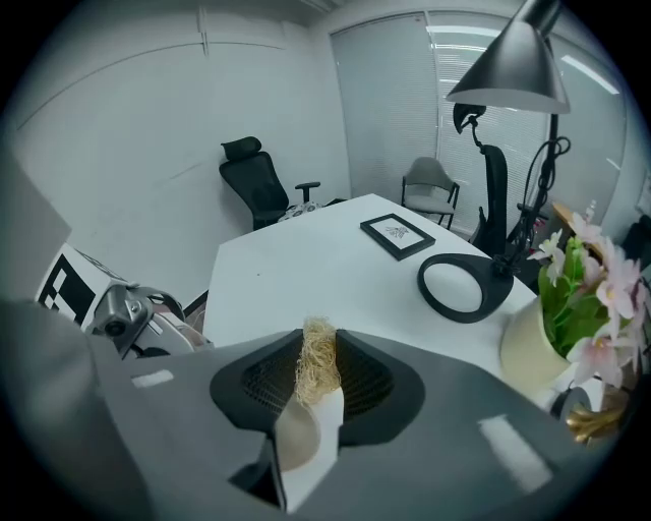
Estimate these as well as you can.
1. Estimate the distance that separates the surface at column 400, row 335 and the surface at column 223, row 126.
164.5 centimeters
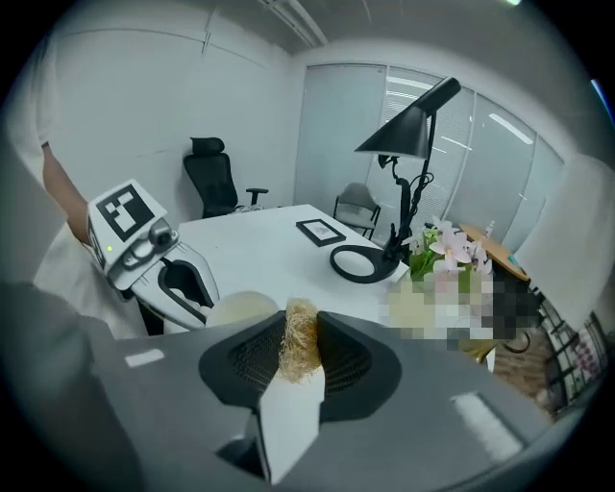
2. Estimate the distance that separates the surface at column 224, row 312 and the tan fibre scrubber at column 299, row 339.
9.3 centimeters
